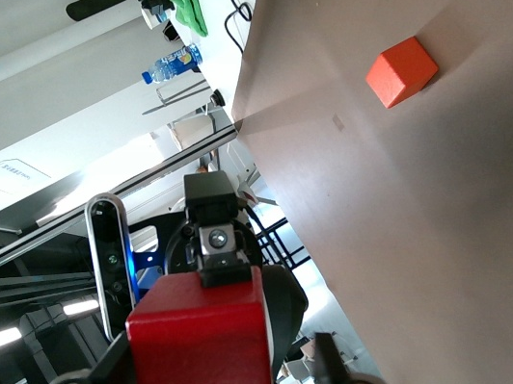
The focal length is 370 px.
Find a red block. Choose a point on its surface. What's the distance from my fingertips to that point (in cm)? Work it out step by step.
Where the fingertips would meet: pixel (231, 348), depth ≈ 16.4 cm
Red block: pixel (402, 70), depth ≈ 40.4 cm
Ahead = object depth - fingertip depth = 40.4 - 16.4 = 24.0 cm
Right of the fingertips ≈ 17.0 cm
Down from the fingertips ≈ -21.4 cm
Distance = √(ahead² + right² + down²) = √(24.0² + 17.0² + (-21.4)²) = 36.4 cm
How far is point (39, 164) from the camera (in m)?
2.742
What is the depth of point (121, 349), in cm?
13.6
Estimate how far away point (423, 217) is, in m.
0.580
